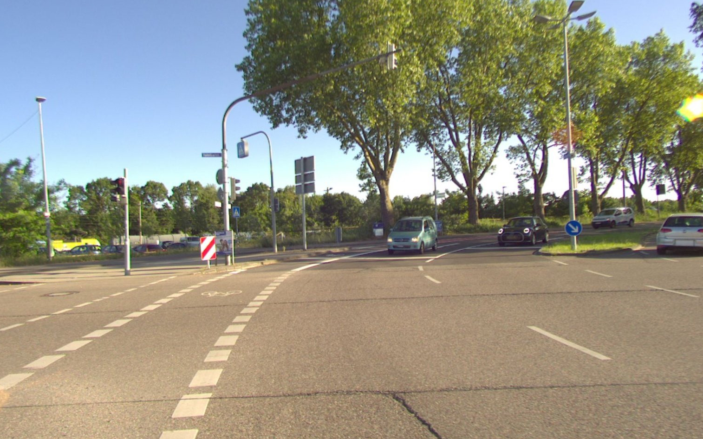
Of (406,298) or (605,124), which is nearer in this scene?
(406,298)

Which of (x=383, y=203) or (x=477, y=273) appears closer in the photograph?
(x=477, y=273)

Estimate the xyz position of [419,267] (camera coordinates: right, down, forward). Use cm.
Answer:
(214, 151, 1483)

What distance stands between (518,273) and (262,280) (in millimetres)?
6865

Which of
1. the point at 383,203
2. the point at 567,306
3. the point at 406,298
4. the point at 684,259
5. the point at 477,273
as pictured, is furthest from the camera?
the point at 383,203

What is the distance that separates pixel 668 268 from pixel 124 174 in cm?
1648

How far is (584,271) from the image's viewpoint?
12357 millimetres

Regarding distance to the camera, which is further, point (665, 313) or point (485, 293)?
point (485, 293)

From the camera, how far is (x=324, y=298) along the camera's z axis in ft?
29.9

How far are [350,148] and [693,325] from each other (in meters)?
39.0

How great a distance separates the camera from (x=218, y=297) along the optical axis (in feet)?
31.0

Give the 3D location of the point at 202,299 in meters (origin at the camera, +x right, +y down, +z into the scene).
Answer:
(-3.08, 1.60, 9.43)

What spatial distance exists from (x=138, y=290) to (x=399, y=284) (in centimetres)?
644

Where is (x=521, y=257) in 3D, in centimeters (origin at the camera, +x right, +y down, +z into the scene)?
(625, 139, 1736)

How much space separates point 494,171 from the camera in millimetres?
44614

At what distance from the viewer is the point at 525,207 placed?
64.3 m

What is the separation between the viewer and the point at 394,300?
8592 mm

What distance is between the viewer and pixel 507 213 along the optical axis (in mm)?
56565

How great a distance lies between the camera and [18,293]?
11303 mm

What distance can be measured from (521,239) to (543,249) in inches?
132

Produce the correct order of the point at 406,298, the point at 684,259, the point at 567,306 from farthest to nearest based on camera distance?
the point at 684,259
the point at 406,298
the point at 567,306

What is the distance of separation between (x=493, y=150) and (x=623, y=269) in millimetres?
33233

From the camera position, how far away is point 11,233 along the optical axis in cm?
2506
